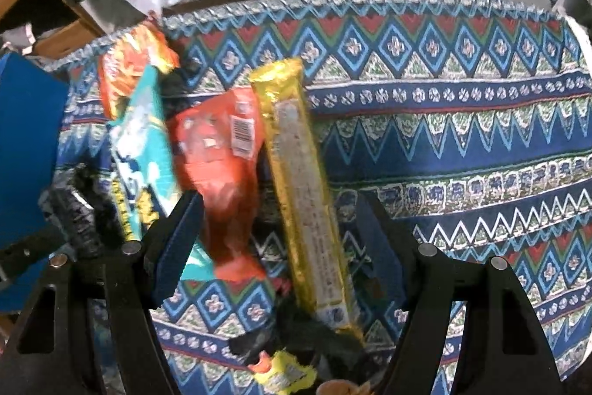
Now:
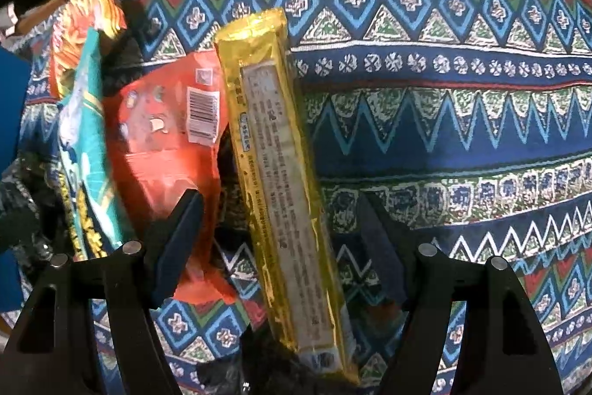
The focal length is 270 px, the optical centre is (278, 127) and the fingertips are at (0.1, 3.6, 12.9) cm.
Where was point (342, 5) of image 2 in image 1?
[343, 53]
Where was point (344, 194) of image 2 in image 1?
[347, 193]
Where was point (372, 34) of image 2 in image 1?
[366, 75]
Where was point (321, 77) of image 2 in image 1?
[328, 108]
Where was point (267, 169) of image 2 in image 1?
[294, 172]
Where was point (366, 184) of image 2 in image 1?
[363, 185]
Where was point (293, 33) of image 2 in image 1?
[307, 75]
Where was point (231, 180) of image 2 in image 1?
[264, 184]
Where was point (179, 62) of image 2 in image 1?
[223, 96]
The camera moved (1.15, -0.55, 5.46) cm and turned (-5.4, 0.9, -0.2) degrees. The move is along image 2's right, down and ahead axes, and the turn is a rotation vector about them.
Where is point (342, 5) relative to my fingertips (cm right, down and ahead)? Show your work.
Same point in image 1: (343, 53)
Lens distortion: too large to triangulate
Depth ~ 14.5 cm
Right of the camera ~ 3.8 cm
Down from the camera ~ -7.2 cm
Offset = (right, down, depth) - fingertips = (3.8, -7.2, 14.5) - (0.1, 3.6, 12.9) = (3.7, -10.8, 1.6) cm
Would closing now pinch that exact spot? no
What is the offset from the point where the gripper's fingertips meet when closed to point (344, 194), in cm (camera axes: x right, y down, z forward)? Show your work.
Same point in image 1: (347, 193)
Lens distortion: small
Without the rotation = (347, 193) rotated by (5.4, -0.9, 0.2) degrees = (341, 167)
Disparity in y = 167 - 194 = -27 px
Pixels from centre = 167 - 127 = 40 px
Depth = (focal length * move down - pixels from centre * move ahead) / disparity = (270 * (-0.55) - 40 * 5.46) / (-27) = (-148.5 - 218.4) / (-27) = -366.9 / (-27) = 13.6 cm
Right of the camera ~ 3.4 cm
Down from the camera ~ 3.6 cm
Offset = (right, down, depth) - fingertips = (3.4, 3.6, 13.6) - (0.1, 3.6, 12.9) = (3.3, 0.0, 0.7) cm
Would closing now pinch that exact spot? maybe
